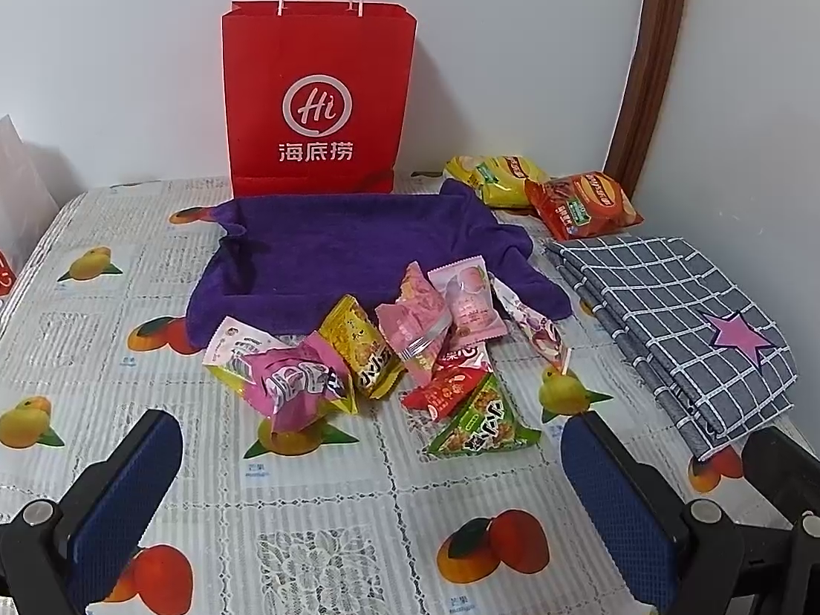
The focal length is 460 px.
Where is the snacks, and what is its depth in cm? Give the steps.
Location: (381, 356)
Endpoints: (333, 307), (389, 393)
Apparent span = sqrt((389 - 333)^2 + (393 - 307)^2) = 103 px
Real span ≈ 8.7 cm
Depth = focal length * real span / apparent span = 460 * 8.7 / 103 = 38.9 cm
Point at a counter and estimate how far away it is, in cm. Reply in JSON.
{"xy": [307, 556], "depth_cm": 25.9}
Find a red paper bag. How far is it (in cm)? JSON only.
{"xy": [318, 103], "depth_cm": 52.6}
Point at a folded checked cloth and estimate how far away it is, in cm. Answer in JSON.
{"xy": [678, 319], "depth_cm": 44.7}
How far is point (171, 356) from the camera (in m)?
0.39
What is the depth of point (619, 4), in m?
0.60
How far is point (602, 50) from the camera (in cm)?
66.0
